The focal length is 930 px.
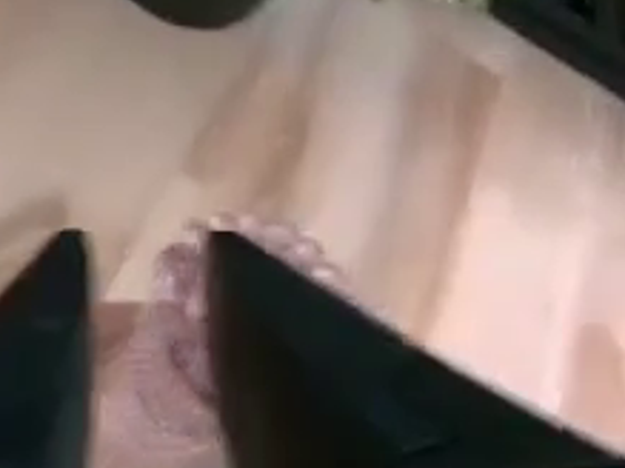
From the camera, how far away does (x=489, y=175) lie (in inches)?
13.36

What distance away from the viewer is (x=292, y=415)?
87 mm

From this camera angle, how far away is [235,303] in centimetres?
9.8

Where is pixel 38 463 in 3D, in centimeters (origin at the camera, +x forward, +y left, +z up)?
(6.4, 1.9, -1.6)

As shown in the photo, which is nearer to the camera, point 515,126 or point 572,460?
point 572,460

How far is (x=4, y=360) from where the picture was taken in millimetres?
71

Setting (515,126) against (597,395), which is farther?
(515,126)

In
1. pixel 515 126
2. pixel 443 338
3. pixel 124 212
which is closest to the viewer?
pixel 124 212

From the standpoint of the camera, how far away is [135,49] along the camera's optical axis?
0.942 feet

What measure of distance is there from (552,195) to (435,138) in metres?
0.046

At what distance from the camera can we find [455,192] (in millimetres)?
328

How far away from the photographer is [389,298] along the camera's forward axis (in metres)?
0.293

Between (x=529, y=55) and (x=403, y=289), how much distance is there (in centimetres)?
13.4

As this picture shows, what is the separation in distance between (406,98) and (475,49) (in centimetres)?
4.7

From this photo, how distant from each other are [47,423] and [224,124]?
0.746 feet

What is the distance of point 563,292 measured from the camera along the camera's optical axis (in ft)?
1.084

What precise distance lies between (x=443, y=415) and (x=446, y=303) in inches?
9.22

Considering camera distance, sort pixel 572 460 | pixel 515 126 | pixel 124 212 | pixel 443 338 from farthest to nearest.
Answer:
pixel 515 126 > pixel 443 338 > pixel 124 212 > pixel 572 460

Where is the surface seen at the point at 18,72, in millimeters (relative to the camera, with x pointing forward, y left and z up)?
(260, 85, 47)

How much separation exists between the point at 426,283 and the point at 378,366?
0.227 meters

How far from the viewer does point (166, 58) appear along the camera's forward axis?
292mm

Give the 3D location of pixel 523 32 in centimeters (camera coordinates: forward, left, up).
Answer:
(38.5, -8.0, 7.9)
